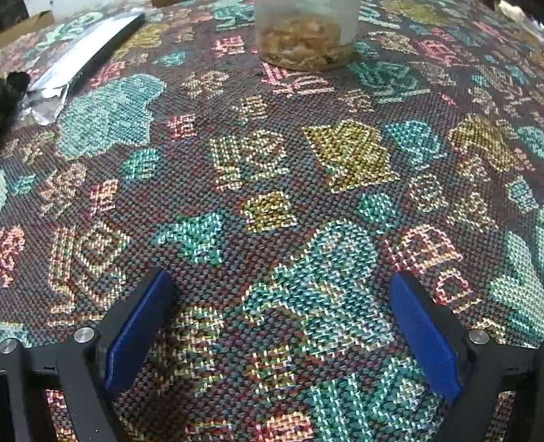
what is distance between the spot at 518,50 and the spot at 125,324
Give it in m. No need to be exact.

The Euclidean distance from the spot at 518,50 to the spot at 125,324 measures 0.51m.

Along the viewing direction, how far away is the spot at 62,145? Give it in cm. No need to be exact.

The spot at 62,145 has a depth from the camera of 17cm.

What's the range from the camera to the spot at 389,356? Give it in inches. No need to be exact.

The distance between the lens and the spot at 389,356 is 4in.

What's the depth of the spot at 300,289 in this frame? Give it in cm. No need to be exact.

The range from the camera to the spot at 300,289 is 12cm.

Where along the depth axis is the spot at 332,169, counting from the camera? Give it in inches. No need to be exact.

The camera sees the spot at 332,169 at a depth of 6in.

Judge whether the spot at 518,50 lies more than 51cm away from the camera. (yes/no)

No.

